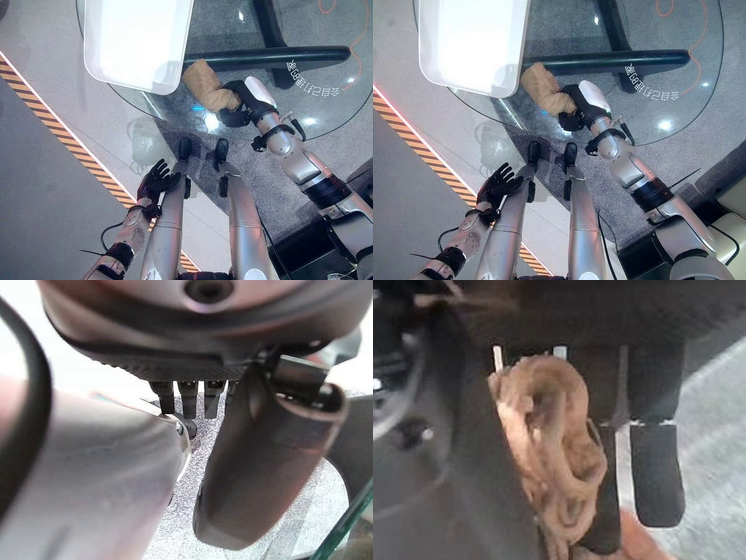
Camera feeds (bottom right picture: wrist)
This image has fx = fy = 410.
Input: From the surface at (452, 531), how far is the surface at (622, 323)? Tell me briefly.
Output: About 46 millimetres, straight-line.
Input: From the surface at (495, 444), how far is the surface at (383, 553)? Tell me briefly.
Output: About 27 millimetres, straight-line.
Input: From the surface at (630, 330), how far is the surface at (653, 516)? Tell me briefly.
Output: About 86 millimetres, straight-line.
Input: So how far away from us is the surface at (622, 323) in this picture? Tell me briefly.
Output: That's 72 millimetres.
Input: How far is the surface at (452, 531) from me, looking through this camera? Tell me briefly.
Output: Around 71 millimetres.
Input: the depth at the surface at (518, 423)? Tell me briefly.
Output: The camera is 104 millimetres from the surface at (518, 423).
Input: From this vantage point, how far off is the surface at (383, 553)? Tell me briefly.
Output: About 69 millimetres from the camera.
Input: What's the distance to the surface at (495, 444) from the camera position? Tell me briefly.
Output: Depth: 78 millimetres.
